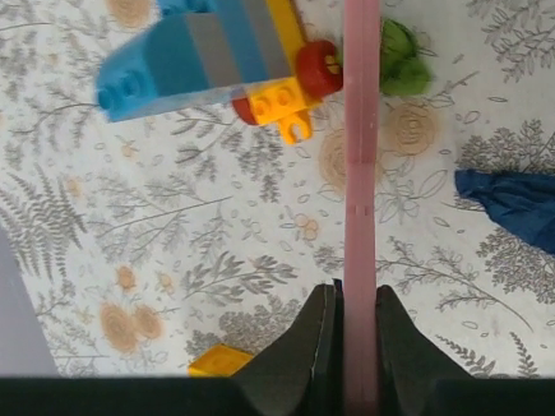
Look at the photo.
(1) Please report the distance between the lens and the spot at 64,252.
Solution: 49.6 centimetres
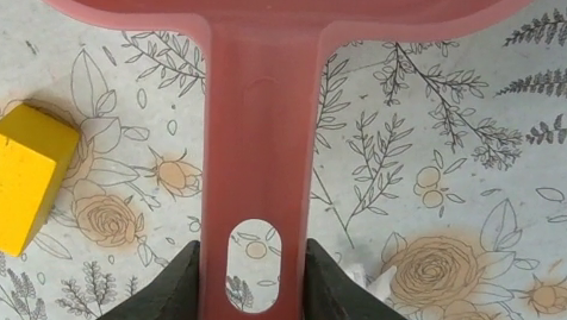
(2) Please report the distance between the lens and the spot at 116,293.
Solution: 23.3 centimetres
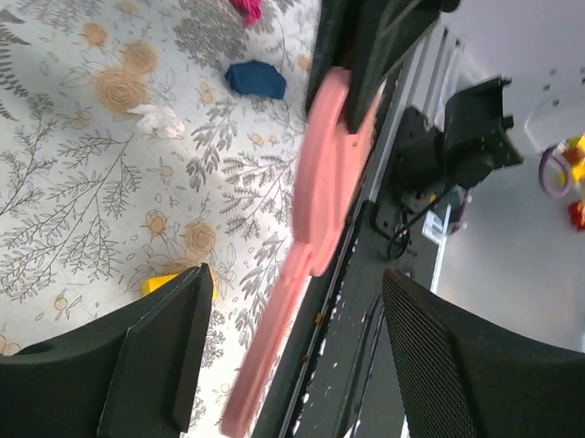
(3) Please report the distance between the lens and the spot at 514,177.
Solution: 64.7 centimetres
